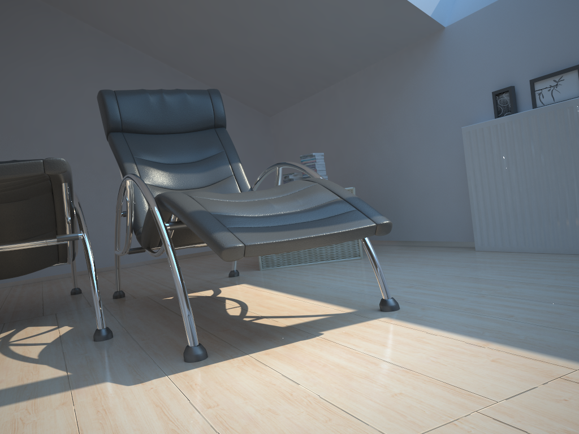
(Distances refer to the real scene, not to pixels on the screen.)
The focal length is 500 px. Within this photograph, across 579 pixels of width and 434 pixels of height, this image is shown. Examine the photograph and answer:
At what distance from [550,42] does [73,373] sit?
9.19 ft

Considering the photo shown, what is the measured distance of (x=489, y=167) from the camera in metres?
3.04

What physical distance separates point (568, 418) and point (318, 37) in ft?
11.7

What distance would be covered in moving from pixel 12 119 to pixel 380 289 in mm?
4297

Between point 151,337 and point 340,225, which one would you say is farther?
point 151,337

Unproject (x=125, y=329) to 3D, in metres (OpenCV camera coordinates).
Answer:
(-0.70, 0.48, 2.15)

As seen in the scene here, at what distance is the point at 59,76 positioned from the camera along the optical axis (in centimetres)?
496

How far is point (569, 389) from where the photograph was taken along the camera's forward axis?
1.02 meters

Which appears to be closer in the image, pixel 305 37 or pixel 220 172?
pixel 220 172

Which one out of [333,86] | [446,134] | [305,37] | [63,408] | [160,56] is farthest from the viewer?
[160,56]

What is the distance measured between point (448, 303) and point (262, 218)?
793 mm

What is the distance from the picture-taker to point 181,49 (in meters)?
4.97

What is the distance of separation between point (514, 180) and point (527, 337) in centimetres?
174

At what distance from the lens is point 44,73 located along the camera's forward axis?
491cm

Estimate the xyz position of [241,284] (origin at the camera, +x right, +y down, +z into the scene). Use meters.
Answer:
(-0.29, 0.41, 3.03)

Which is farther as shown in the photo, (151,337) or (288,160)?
(288,160)

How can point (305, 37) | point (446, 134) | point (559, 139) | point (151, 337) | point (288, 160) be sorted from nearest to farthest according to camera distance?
point (151, 337)
point (559, 139)
point (446, 134)
point (305, 37)
point (288, 160)

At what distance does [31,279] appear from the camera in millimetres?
4799

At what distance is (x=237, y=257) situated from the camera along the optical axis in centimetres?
147

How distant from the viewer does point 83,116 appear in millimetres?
5052

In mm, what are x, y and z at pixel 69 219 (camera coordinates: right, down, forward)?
(-962, 11, 2191)

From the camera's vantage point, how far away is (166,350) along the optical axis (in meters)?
1.72

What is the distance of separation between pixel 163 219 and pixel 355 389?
0.96 m
